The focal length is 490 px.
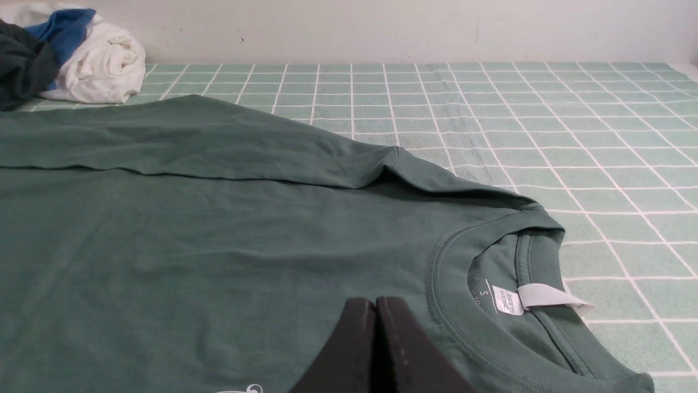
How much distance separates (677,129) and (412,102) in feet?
1.012

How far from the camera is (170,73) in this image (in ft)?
2.294

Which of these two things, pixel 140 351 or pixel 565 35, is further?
pixel 565 35

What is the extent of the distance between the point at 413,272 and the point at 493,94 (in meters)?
0.393

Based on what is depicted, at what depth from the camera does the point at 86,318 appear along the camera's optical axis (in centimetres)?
31.6

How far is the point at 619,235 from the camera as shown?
15.81 inches

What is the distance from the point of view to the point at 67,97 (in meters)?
0.611

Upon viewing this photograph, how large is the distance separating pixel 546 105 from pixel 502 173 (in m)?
0.203

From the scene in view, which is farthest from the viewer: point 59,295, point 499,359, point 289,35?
point 289,35

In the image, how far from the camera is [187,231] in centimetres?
39.2

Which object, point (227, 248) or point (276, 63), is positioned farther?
point (276, 63)

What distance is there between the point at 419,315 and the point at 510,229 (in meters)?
0.121

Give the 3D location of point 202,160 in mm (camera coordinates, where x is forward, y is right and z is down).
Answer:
(475, -150, -43)

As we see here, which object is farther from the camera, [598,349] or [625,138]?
[625,138]

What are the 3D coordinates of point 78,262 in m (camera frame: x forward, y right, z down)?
(0.359, -0.203, 0.041)

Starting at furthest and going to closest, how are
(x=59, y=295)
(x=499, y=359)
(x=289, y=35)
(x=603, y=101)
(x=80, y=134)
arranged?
(x=289, y=35) > (x=603, y=101) > (x=80, y=134) > (x=59, y=295) > (x=499, y=359)

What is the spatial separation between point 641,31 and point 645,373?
2.137 feet

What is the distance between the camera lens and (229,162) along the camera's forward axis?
0.473 m

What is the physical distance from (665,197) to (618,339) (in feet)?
0.665

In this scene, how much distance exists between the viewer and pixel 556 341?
0.297 m

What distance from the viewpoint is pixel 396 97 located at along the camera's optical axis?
64.9cm

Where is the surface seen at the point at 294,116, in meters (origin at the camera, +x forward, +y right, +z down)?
(0.587, -0.077, -0.106)

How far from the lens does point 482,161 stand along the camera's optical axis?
1.665 feet
